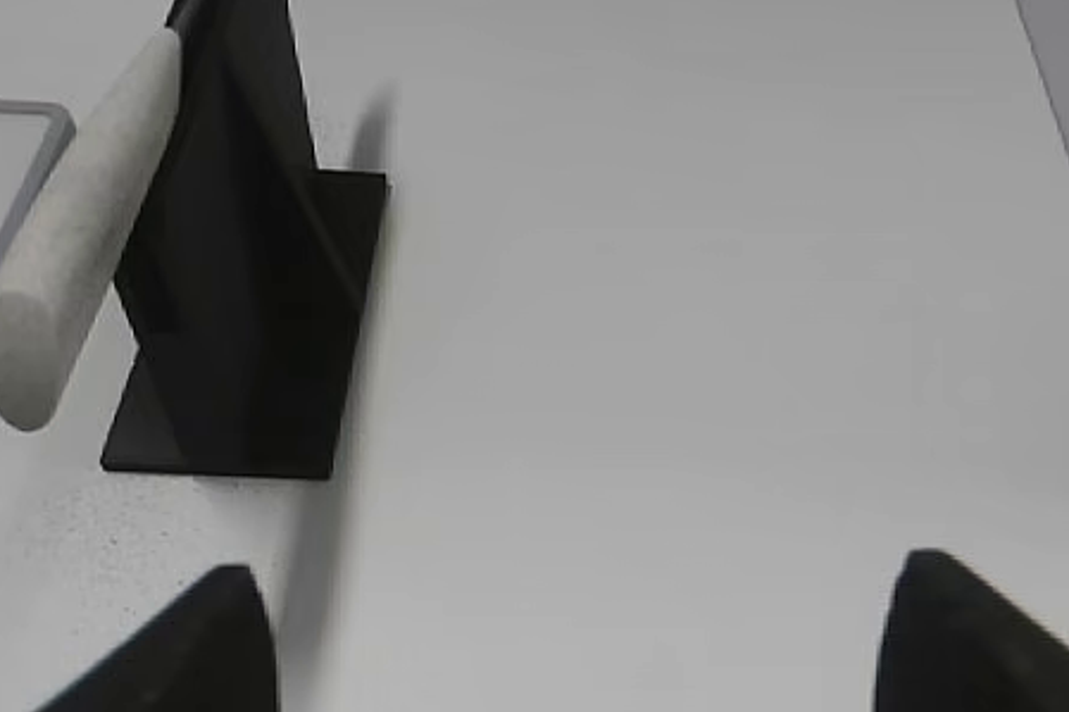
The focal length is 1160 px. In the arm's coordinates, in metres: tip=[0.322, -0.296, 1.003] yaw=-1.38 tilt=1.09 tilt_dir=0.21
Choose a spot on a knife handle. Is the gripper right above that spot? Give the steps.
Knife handle: pixel (51, 286)
Going straight down, the gripper lands: below the image
Gap right in the image ≈ -0.117 m
Gap up in the image ≈ 0.128 m
Image right, in the arm's axes = (cos(yaw), sin(yaw)) = (cos(-1.38), sin(-1.38)) = (0.190, -0.982)
Image up, in the arm's axes = (-sin(yaw), cos(yaw)) = (0.982, 0.190)
Move = gap right × image right + gap up × image up = -0.117 × (0.190, -0.982) + 0.128 × (0.982, 0.190) = (0.103, 0.139) m
New position = tip + move = (0.322, -0.296) + (0.103, 0.139) = (0.425, -0.157) m
Length of the move = √(0.103² + 0.139²) = 0.173 m
Lined up (within 0.02 m)? 0.173 ≥ 0.02, so no
